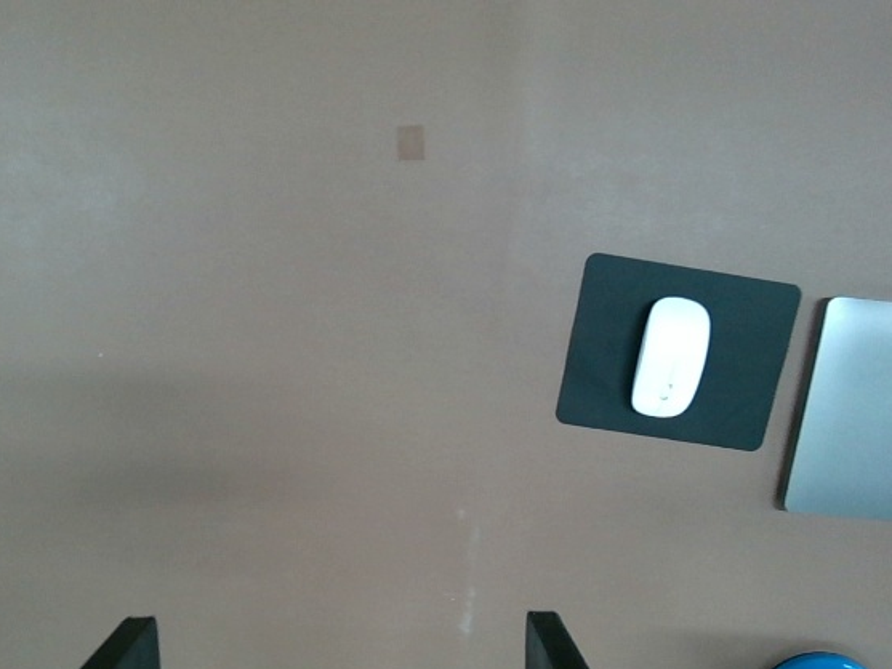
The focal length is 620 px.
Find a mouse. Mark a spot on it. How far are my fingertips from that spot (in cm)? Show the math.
Where the fingertips would meet: pixel (345, 625), depth ~ 16.4 cm
Mouse: pixel (676, 335), depth ~ 55.9 cm
Ahead = object depth - fingertip depth = 55.9 - 16.4 = 39.5 cm
Right of the fingertips ~ 27.4 cm
Down from the fingertips ~ -11.3 cm
Straight-line distance = sqrt(ahead**2 + right**2 + down**2) = sqrt(39.5**2 + 27.4**2 + (-11.3)**2) = 49.4 cm
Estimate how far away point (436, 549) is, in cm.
61.9
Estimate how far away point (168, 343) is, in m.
0.58
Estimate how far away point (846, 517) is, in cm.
61.2
